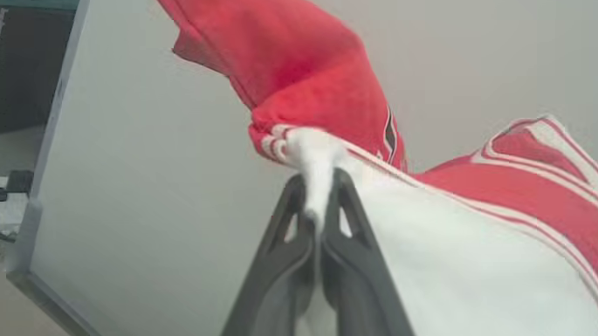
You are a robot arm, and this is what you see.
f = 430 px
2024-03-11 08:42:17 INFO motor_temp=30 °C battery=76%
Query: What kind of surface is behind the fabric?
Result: There is a plain, pale grey surface with a raised edge behind it.
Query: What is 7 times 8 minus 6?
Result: It's 50.
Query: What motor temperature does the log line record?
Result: The log line records a motor temperature of 30 °C.
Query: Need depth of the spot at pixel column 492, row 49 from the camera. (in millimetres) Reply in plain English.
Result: It's roughly 444 mm from the lens.
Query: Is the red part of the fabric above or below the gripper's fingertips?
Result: Above
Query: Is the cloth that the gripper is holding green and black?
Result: No, it's red and white.
